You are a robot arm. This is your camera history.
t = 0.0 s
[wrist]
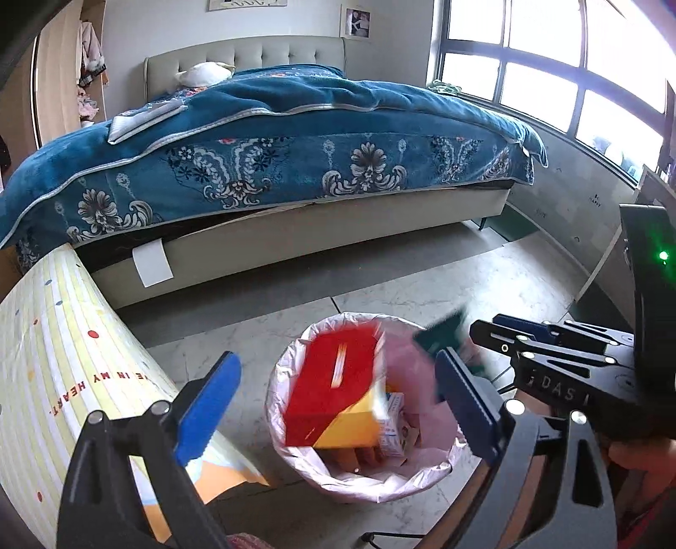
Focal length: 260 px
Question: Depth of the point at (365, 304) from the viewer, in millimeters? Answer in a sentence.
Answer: The point at (365, 304) sits about 753mm away.

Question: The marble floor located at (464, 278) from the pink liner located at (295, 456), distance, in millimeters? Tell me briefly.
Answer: Around 829mm, point to point.

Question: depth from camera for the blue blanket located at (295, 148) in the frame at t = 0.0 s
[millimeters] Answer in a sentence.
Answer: The depth is 446mm.

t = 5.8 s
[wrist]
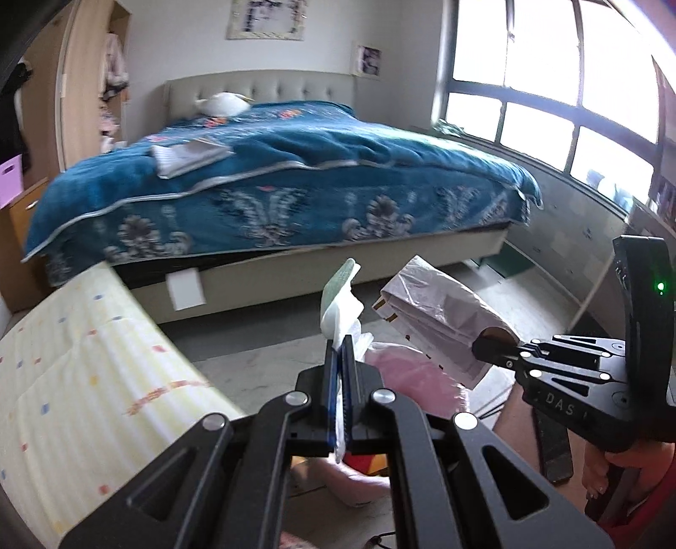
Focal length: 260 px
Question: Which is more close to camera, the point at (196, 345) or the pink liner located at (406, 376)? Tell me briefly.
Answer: The pink liner located at (406, 376), I think.

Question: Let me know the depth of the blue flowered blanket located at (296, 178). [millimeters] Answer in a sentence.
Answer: I'd say 507mm.

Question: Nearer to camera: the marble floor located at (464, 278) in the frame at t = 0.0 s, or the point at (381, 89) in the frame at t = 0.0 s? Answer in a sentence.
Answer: The point at (381, 89) in the frame at t = 0.0 s is nearer.

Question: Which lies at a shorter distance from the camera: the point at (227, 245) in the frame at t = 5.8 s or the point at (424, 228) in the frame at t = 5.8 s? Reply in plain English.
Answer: The point at (227, 245) in the frame at t = 5.8 s, it seems.

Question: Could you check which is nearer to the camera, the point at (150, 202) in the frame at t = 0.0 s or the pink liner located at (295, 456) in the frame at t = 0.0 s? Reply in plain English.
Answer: Should be the pink liner located at (295, 456) in the frame at t = 0.0 s.

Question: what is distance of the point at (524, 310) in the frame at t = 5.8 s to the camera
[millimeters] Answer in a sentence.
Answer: It's about 986mm away.

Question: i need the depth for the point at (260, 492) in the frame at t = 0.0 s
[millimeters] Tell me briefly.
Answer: Around 381mm.

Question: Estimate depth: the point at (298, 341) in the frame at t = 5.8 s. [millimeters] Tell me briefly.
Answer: Looks like 785mm.

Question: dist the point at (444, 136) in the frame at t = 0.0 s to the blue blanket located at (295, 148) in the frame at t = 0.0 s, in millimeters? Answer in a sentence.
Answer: I'd say 392mm.

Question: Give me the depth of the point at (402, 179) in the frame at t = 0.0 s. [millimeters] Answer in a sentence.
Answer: That's 603mm.

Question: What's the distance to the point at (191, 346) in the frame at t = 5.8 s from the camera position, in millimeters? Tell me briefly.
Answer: Close to 710mm.

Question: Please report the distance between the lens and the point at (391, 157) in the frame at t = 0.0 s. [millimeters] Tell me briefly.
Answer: About 543mm from the camera.

